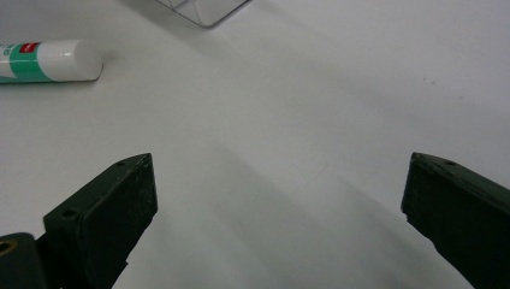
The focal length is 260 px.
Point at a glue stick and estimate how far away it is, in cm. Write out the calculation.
Location: (48, 60)
Endpoints: (50, 41), (52, 81)
Size in the image = sqrt((52 - 50)^2 + (81 - 41)^2) = 40 px
True size ≈ 2.5 cm
Depth = focal length * true size / size in the image = 260 * 2.5 / 40 = 16.2 cm
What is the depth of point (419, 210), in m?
0.076
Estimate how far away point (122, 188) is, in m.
0.071
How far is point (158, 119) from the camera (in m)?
0.157
